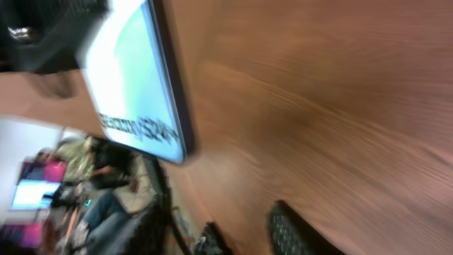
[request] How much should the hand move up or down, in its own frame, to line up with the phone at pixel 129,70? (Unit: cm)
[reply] 5.2 cm up
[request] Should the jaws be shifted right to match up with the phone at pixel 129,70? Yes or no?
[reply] No
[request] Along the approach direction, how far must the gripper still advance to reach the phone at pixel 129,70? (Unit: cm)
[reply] 2.9 cm
